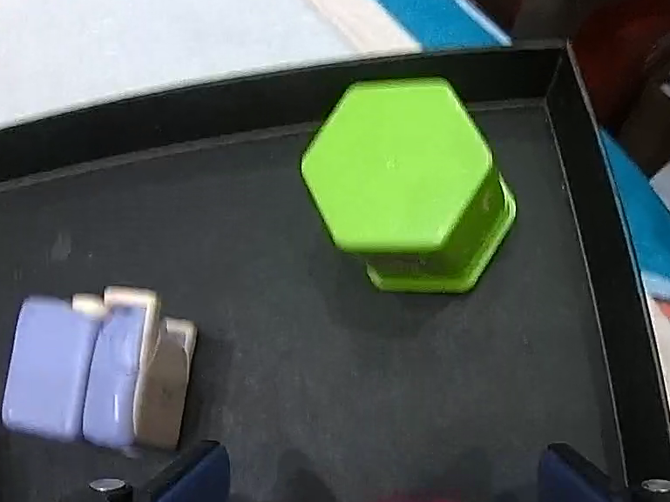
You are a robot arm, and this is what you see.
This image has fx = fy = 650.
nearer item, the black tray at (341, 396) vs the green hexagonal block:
the green hexagonal block
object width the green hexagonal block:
4.7 cm
